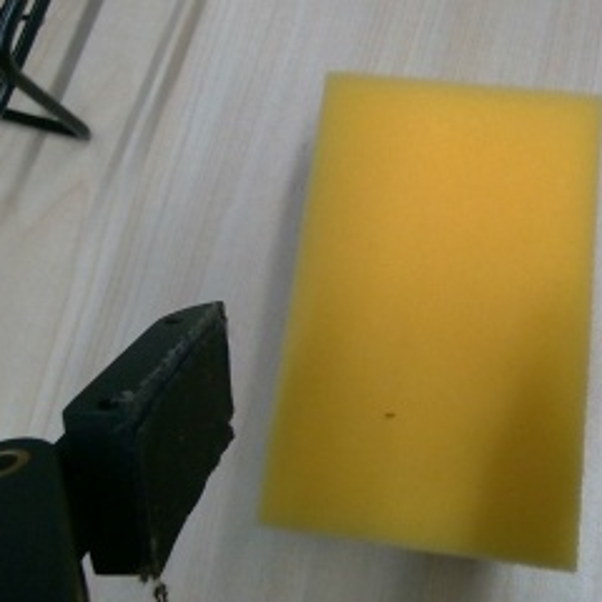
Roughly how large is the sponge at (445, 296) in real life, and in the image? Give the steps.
Real span ≈ 10.8 cm
Edges: (416, 548), (470, 87)
Apparent span = √((470 − 416)² + (548 − 87)²) = 464 px
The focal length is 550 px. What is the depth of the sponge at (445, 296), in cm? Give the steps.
Depth = focal length × real span / apparent span = 550 × 10.8 / 464 = 12.8 cm
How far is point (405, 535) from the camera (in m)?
0.12
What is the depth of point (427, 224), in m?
0.13
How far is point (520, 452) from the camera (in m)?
0.12
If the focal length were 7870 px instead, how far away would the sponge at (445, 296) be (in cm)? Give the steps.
Depth = focal length × real span / apparent span = 7870 × 10.8 / 464 = 183.2 cm
